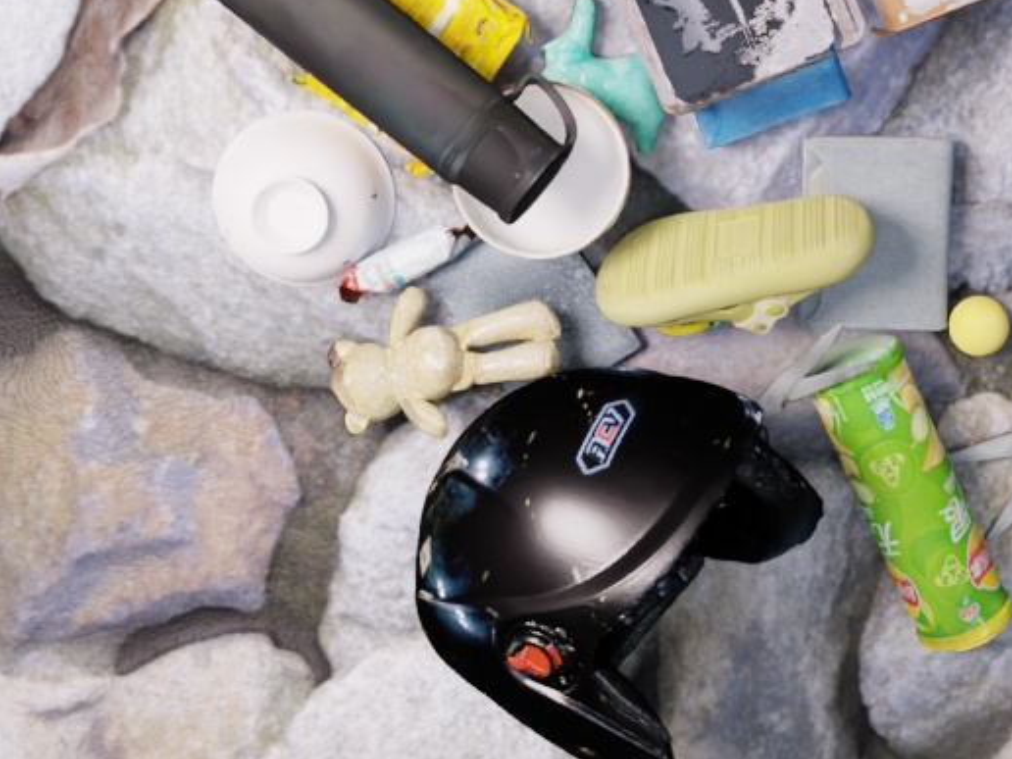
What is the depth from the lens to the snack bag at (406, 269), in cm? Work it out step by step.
Edges: (339, 296), (471, 231)
Actual size across the view ≈ 9.6 cm
Size in pixels = sqrt((471 - 339)^2 + (296 - 231)^2) = 147 px
Focal length ≈ 1800 px
Distance = focal length * actual size / size in pixels = 1800 * 9.6 / 147 = 117.6 cm
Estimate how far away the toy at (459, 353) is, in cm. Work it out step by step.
Edges: (328, 358), (559, 366)
Actual size across the view ≈ 15.1 cm
Size in pixels = sqrt((559 - 328)^2 + (366 - 358)^2) = 231 px
Distance = focal length * actual size / size in pixels = 1800 * 15.1 / 231 = 117.7 cm
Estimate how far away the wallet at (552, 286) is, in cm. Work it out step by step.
Edges: (430, 274), (643, 348)
Actual size across the view ≈ 15.1 cm
Size in pixels = sqrt((643 - 430)^2 + (348 - 274)^2) = 225 px
Distance = focal length * actual size / size in pixels = 1800 * 15.1 / 225 = 120.8 cm
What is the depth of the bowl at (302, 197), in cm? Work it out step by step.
Edges: (210, 196), (395, 196)
Actual size across the view ≈ 11.9 cm
Size in pixels = 395 - 210 = 185 px
Distance = focal length * actual size / size in pixels = 1800 * 11.9 / 185 = 115.8 cm
